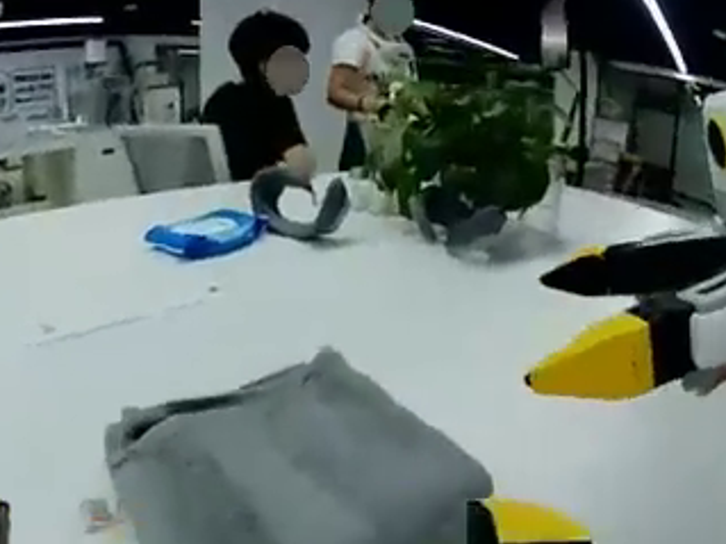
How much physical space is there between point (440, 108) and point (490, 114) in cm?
9.9

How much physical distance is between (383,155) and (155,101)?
3.199 meters

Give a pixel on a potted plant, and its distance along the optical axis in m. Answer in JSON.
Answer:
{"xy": [463, 149], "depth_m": 0.818}

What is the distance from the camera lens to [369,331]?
50.1 cm

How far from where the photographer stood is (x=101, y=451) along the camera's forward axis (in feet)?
0.913

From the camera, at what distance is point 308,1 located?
10.926ft

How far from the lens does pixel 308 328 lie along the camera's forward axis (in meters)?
0.491

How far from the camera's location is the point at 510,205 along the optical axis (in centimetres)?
81.9

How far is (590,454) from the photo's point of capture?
33.3 cm

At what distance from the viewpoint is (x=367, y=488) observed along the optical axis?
24.2 cm

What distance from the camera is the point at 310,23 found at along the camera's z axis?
3.382 meters

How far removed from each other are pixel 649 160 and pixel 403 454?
7201 mm

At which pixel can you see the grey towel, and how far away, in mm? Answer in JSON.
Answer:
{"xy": [292, 499], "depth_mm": 227}

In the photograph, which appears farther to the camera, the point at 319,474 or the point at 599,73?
the point at 599,73

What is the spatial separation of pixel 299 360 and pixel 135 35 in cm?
659.4

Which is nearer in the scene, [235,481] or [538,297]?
[235,481]

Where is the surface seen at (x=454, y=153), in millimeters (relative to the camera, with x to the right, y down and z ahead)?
(165, -205, 825)

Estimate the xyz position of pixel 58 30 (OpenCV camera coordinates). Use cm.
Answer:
(-373.3, -322.4, 474.6)

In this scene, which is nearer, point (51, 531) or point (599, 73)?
point (51, 531)

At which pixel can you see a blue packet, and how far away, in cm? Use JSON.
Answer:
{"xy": [203, 231], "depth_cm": 70.1}

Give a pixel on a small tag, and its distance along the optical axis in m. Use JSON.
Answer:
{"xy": [94, 515], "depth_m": 0.226}
